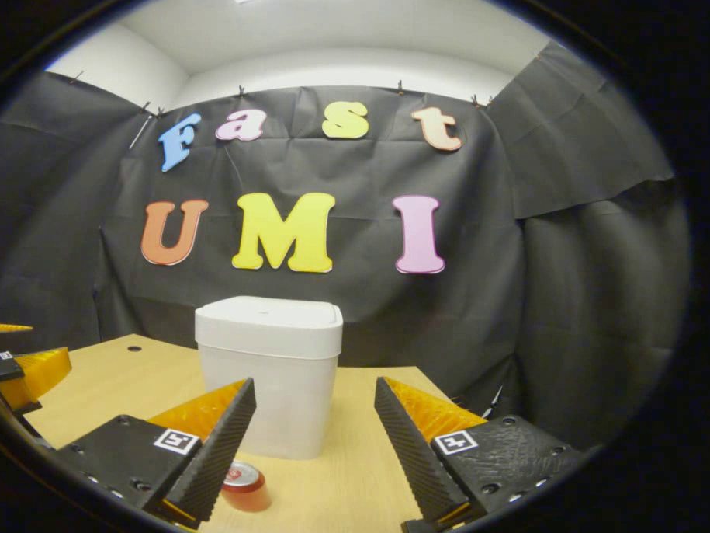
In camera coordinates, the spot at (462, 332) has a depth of 783 millimeters.
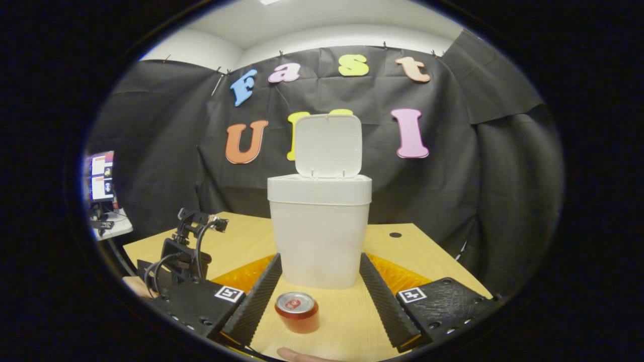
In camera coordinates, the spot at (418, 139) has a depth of 635 millimeters.
